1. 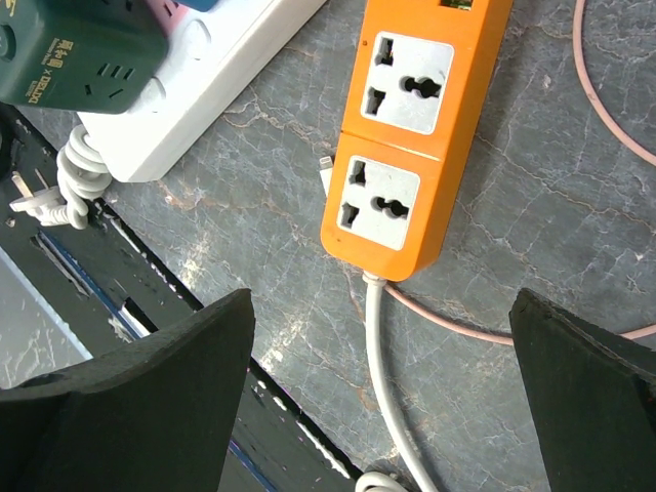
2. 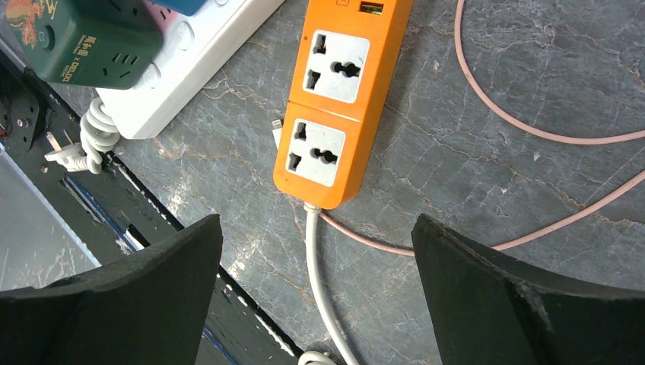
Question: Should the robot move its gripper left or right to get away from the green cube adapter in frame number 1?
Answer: right

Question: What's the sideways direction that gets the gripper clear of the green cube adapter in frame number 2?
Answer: right

